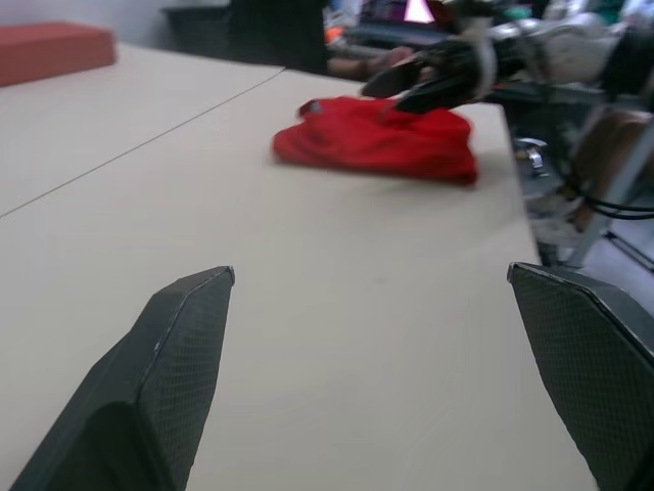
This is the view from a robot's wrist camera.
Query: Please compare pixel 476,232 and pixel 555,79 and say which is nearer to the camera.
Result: pixel 476,232
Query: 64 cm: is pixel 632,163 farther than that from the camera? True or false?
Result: True.
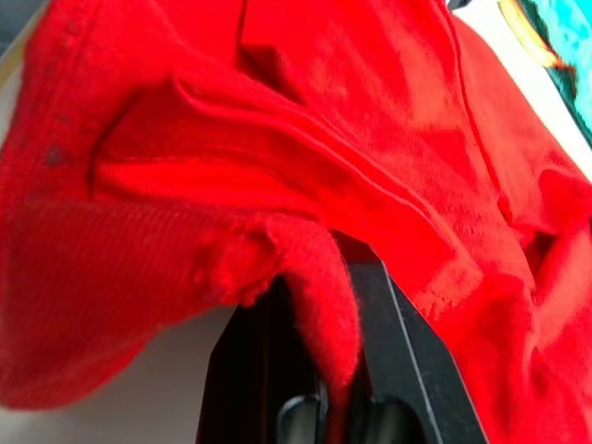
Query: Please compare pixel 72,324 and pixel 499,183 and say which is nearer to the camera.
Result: pixel 72,324
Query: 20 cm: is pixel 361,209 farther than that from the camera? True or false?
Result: False.
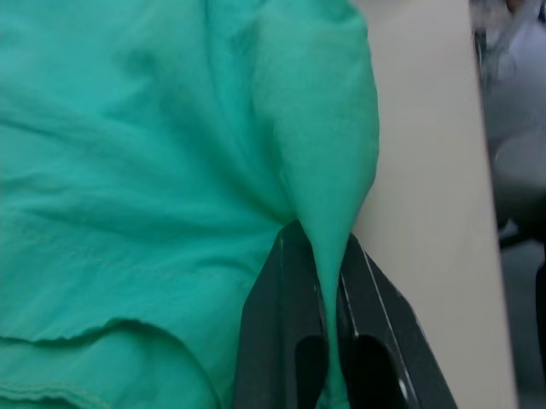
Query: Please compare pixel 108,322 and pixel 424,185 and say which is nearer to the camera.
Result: pixel 108,322
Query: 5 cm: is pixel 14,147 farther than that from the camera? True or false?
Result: True.
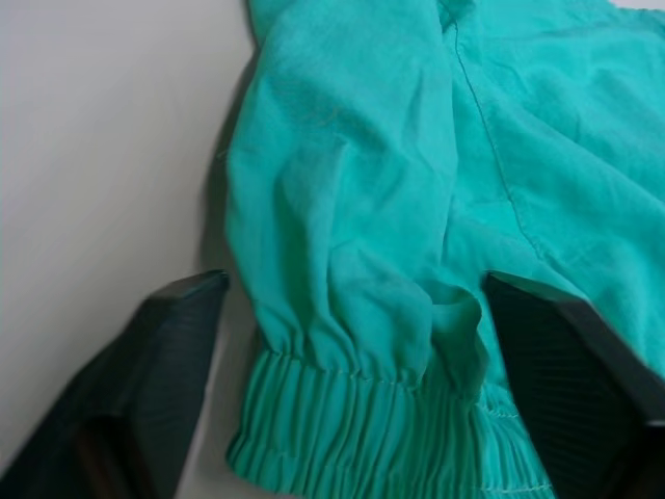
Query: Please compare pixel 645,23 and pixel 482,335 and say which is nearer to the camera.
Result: pixel 482,335
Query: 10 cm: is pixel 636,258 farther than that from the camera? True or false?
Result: True.
